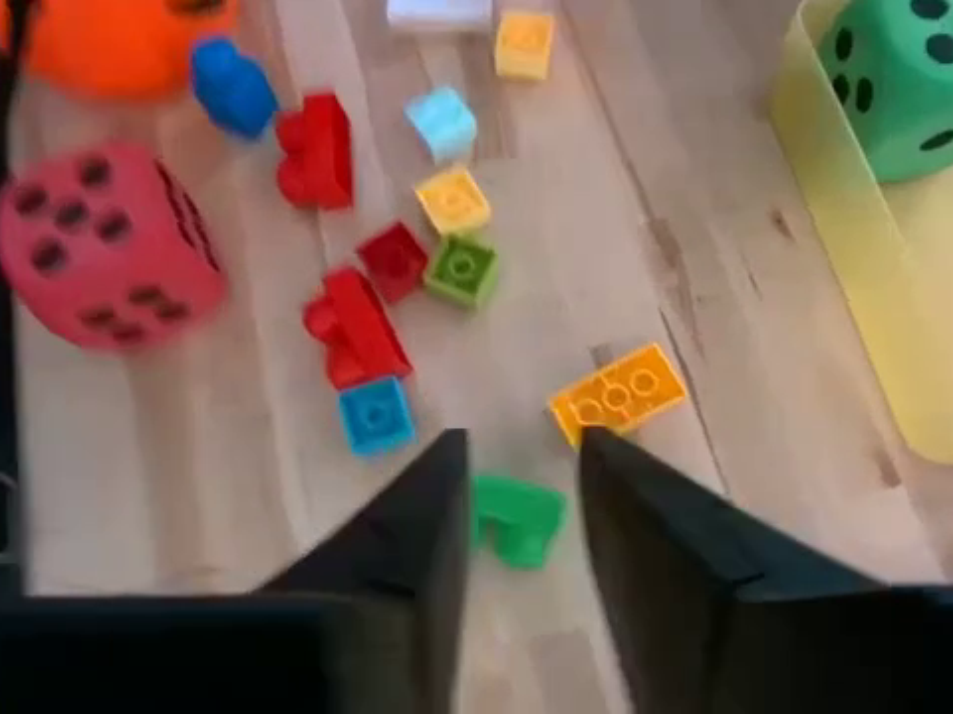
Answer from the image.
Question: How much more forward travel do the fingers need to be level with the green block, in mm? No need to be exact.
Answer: around 158 millimeters

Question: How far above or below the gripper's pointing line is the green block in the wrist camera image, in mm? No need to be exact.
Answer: 121 millimeters down

